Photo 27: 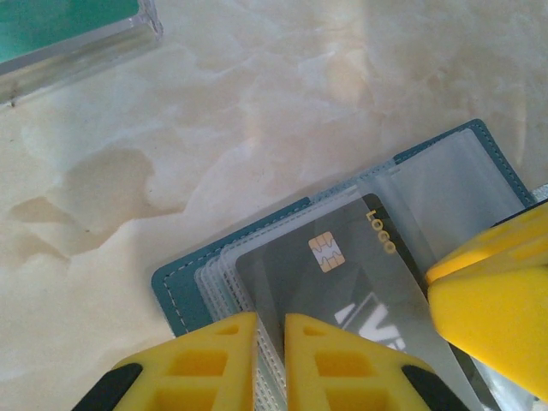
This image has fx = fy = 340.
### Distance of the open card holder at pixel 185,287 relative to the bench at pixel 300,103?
81mm

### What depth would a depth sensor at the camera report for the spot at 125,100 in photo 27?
110mm

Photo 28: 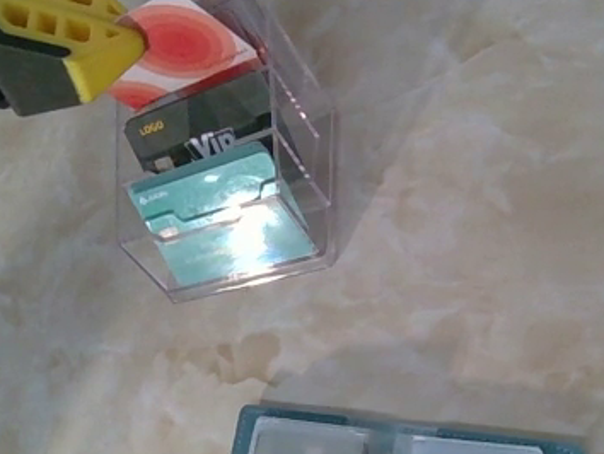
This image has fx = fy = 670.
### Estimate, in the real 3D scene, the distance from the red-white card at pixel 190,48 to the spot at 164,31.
15mm

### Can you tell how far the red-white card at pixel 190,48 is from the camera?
329mm

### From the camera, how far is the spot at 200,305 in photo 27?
97mm

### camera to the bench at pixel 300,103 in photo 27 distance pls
132mm

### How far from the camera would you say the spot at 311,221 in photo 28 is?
327mm

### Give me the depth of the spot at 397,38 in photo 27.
160mm

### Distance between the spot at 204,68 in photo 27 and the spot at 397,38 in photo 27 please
98mm

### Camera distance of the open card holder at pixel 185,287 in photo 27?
98mm

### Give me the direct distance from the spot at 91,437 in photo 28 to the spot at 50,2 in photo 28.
223mm

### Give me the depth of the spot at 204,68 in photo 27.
122mm

